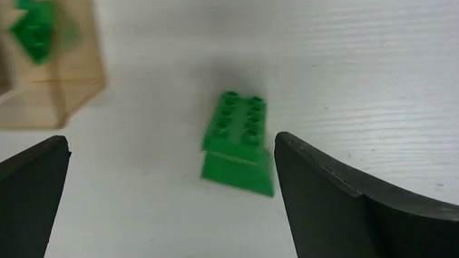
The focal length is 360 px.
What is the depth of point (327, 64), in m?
0.220
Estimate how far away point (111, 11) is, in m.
0.241
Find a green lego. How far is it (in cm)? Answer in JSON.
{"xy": [238, 143], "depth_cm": 18.3}
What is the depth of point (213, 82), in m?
0.240
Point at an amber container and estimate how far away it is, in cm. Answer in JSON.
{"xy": [77, 10], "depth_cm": 24.6}
